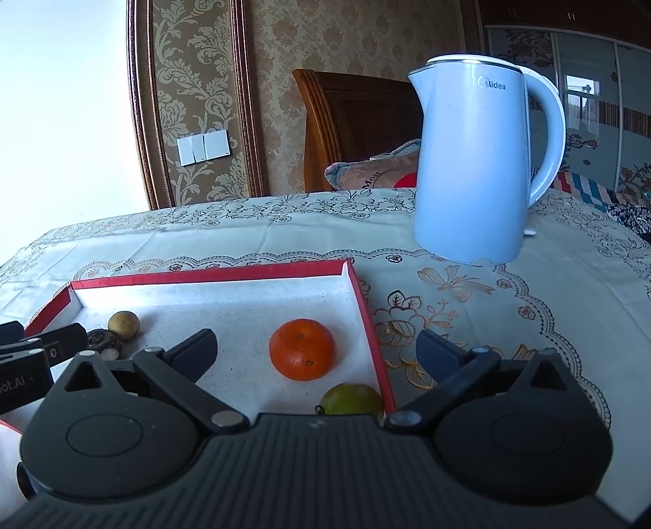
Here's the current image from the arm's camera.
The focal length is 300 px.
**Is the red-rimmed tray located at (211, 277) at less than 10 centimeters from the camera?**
no

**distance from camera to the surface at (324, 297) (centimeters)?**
27.4 centimeters

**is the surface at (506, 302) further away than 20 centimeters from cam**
yes

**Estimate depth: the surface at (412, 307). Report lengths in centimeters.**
25.7 centimeters

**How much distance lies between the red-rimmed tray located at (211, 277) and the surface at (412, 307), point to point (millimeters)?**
185 millimeters

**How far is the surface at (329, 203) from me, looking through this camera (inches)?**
21.1 inches

